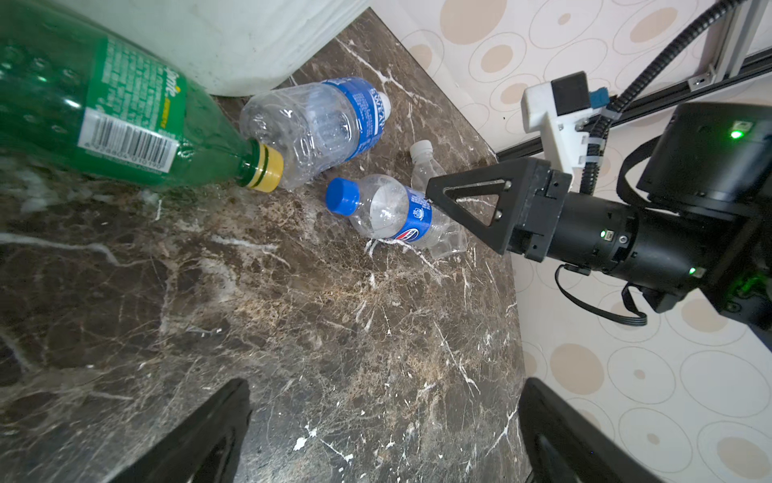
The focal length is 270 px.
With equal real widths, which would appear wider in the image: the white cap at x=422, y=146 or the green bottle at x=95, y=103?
the green bottle
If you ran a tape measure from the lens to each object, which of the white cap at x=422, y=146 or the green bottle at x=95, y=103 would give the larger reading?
the white cap
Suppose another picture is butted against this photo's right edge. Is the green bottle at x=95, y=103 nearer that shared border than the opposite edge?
no
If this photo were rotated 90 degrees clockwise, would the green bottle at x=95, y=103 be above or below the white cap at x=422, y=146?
above
